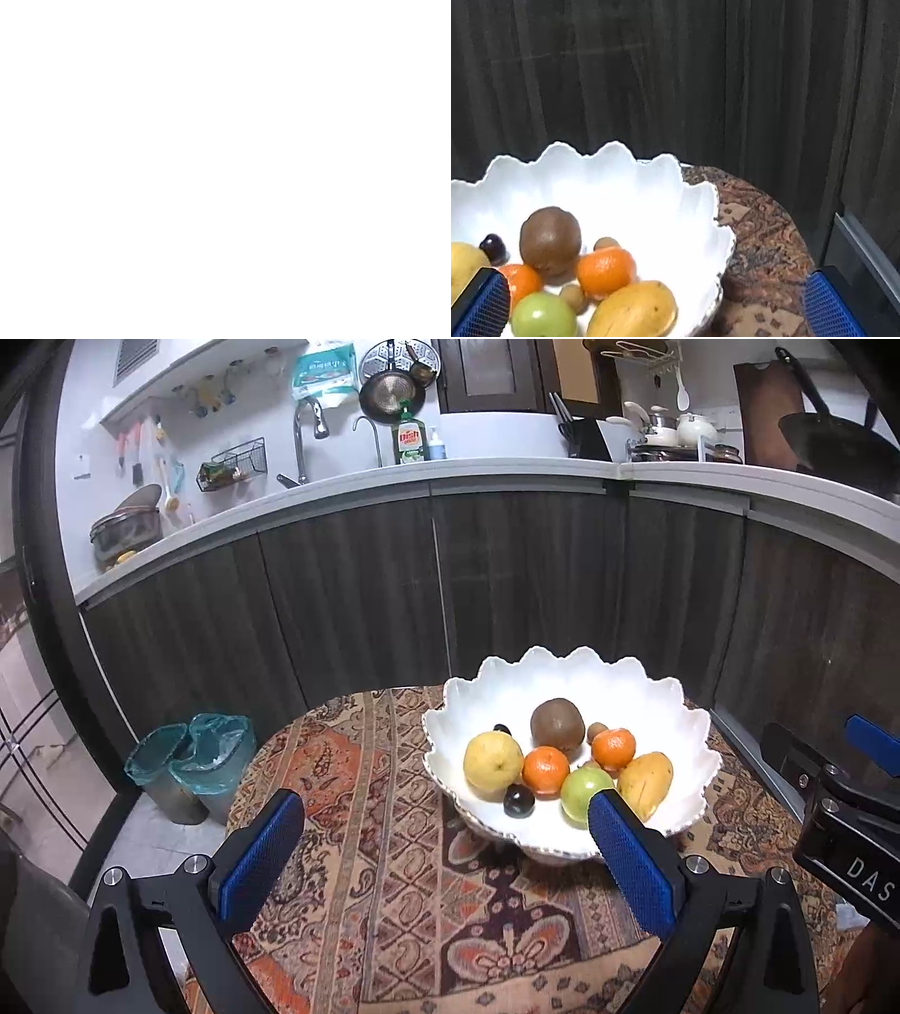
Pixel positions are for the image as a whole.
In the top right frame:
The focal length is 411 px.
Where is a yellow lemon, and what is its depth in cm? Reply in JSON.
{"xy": [454, 270], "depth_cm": 27.9}
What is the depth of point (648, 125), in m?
0.842
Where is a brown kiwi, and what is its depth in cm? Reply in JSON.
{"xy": [551, 241], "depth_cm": 32.4}
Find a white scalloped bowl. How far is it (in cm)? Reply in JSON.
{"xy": [650, 184], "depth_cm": 39.0}
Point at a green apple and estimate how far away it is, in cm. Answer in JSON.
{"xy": [544, 325], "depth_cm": 25.4}
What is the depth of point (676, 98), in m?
0.820
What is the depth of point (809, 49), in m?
0.521
